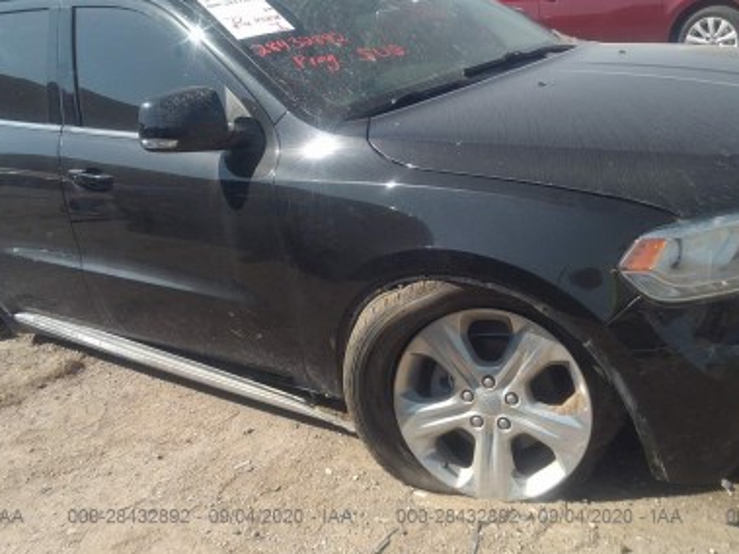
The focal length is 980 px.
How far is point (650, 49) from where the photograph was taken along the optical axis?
3.77m

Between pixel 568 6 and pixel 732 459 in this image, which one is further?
pixel 568 6

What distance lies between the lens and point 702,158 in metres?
2.57

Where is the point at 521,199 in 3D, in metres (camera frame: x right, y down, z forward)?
(0.41, -0.21, 2.61)

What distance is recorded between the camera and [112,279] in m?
3.72

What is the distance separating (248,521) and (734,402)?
1541mm

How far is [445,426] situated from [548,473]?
1.10ft

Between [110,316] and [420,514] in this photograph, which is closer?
[420,514]

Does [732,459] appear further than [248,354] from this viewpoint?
No

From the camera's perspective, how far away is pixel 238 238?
10.4ft

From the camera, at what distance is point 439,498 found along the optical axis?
309cm

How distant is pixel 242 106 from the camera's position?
3166 millimetres

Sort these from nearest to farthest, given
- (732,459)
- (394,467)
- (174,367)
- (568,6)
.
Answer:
(732,459), (394,467), (174,367), (568,6)

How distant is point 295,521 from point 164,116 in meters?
1.32

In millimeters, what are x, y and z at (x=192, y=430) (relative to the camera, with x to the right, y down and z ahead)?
(-681, 588, 3773)

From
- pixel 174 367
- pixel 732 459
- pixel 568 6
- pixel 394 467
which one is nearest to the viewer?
pixel 732 459

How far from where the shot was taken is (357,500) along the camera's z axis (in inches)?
124

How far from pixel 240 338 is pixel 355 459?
577 mm

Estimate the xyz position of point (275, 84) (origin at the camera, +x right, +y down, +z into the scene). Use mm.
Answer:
(-299, -615, 3141)

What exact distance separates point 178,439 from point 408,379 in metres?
1.16

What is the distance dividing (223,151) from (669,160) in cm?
140

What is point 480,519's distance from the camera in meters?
2.94

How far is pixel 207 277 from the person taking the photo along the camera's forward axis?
3.34 meters
